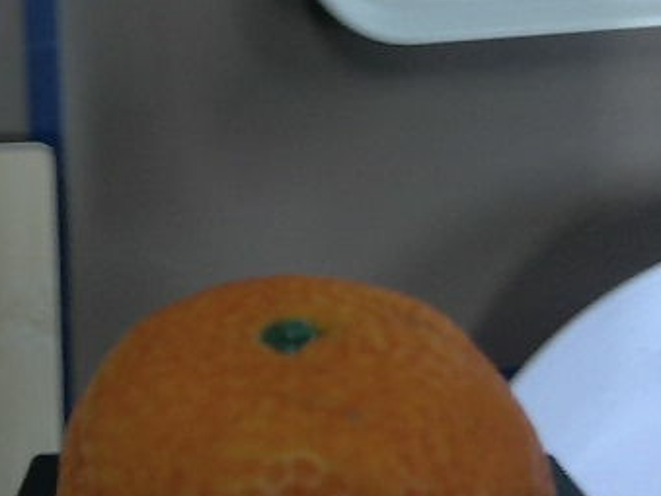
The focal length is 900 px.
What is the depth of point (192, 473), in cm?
10.9
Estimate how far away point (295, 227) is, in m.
0.28
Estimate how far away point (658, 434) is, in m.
0.31
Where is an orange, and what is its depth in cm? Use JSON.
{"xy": [297, 457], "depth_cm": 10.8}
